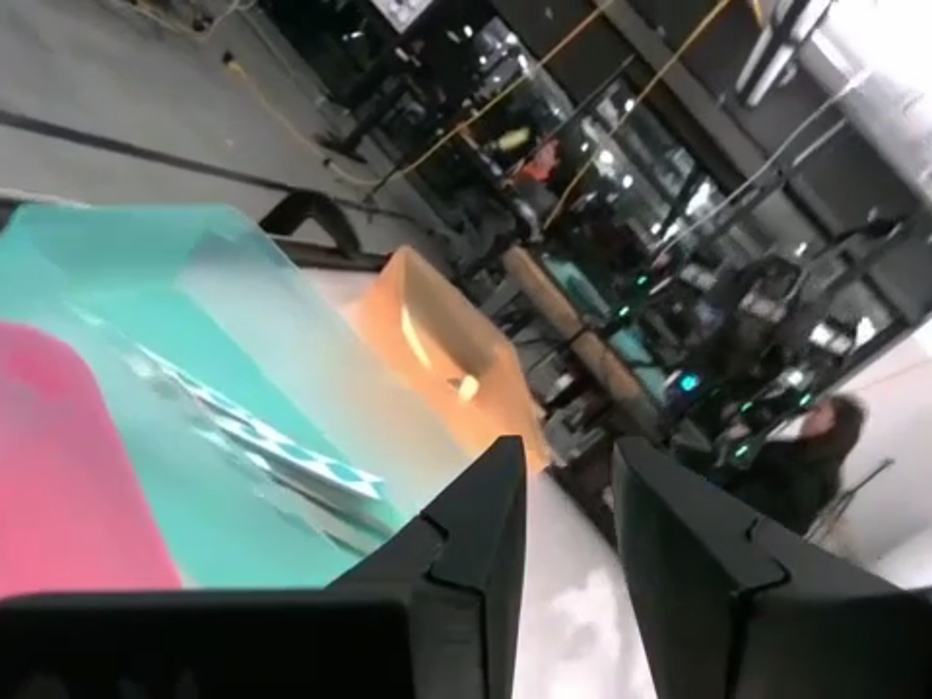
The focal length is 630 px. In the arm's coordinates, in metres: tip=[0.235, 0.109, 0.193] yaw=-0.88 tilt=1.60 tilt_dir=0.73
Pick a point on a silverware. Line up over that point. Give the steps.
Silverware: pixel (253, 437)
Going straight down, the gripper lands: below the picture
Error right in the picture ≈ -0.035 m
Error up in the picture ≈ 0.238 m
Picture right, in the arm's axes = (cos(yaw), sin(yaw)) = (cos(-0.88), sin(-0.88)) = (0.637, -0.771)
Picture up, in the arm's axes = (-sin(yaw), cos(yaw)) = (0.771, 0.637)
Move = error right * picture right + error up * picture up = -0.035 * (0.637, -0.771) + 0.238 * (0.771, 0.637) = (0.161, 0.179) m
Target = tip + move = (0.235, 0.109) + (0.161, 0.179) = (0.396, 0.288) m
Length of the move = sqrt(0.161^2 + 0.179^2) = 0.241 m
Lined up before the move (within 0.02 m)? 0.241 >= 0.02, so no
